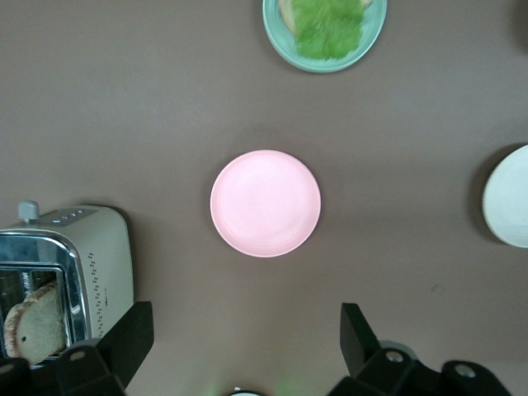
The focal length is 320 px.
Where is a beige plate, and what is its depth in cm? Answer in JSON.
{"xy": [511, 198], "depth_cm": 58.2}
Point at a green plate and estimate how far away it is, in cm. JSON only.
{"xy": [376, 33], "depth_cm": 52.5}
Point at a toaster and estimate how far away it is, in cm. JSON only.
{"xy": [75, 263], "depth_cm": 45.6}
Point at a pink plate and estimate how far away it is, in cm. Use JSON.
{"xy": [266, 203], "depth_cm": 60.0}
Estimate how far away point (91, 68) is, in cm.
55.3
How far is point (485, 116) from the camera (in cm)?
56.9
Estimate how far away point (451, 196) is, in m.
0.60
